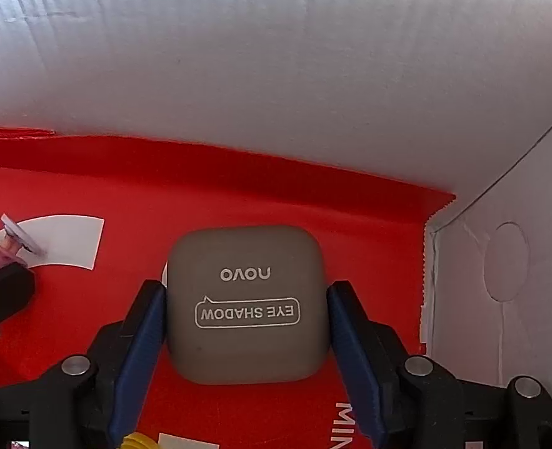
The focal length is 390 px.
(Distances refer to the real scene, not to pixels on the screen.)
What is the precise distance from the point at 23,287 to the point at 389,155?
0.128 meters

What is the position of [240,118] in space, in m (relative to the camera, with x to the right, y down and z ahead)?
(-0.010, -0.029, 0.104)

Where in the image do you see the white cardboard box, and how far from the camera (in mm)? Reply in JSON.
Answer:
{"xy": [222, 30], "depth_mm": 77}

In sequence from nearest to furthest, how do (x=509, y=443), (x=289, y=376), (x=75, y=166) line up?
1. (x=509, y=443)
2. (x=289, y=376)
3. (x=75, y=166)

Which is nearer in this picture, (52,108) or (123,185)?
(52,108)

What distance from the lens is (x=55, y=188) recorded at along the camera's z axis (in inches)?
5.32

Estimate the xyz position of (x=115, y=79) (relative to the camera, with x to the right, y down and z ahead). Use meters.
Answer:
(-0.043, -0.039, 0.093)

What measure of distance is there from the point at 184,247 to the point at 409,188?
74 mm

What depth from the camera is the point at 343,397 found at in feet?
0.400

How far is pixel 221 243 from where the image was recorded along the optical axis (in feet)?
0.389

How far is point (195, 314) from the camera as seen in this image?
0.107 metres

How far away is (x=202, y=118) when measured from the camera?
106mm

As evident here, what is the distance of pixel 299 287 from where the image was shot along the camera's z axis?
0.113 m

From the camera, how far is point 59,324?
0.122 meters

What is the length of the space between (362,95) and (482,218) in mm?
60

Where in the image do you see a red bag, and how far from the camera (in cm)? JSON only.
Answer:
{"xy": [247, 193], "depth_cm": 13.7}

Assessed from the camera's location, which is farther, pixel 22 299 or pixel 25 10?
pixel 22 299

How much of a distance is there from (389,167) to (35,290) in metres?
0.132

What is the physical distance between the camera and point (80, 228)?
0.436ft

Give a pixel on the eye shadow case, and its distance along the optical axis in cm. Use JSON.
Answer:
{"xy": [244, 303], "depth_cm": 10.9}
